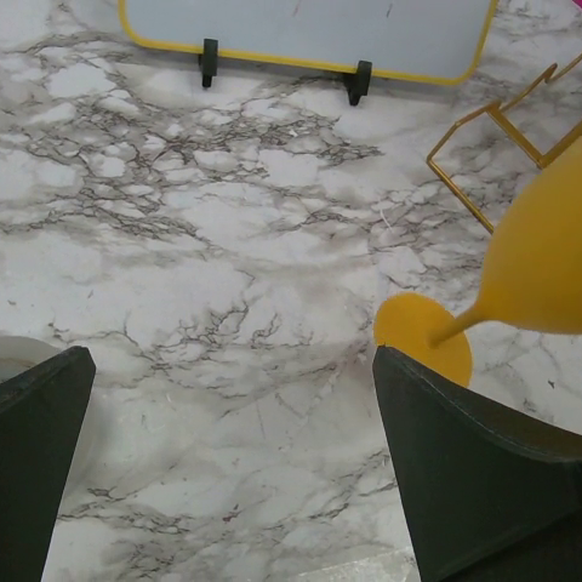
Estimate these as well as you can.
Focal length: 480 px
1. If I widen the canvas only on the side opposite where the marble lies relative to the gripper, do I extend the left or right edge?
right
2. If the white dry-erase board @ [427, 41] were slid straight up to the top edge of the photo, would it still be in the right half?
yes
